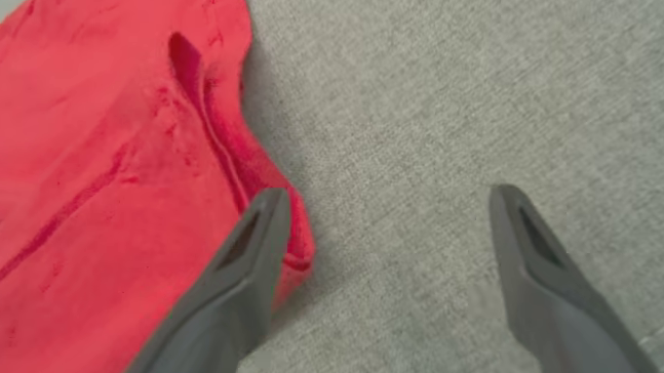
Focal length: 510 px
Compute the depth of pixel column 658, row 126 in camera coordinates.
approximately 9.9 cm
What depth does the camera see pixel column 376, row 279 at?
approximately 12.3 cm
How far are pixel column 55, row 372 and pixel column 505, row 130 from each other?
approximately 14.9 cm
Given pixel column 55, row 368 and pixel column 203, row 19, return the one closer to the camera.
pixel column 55, row 368
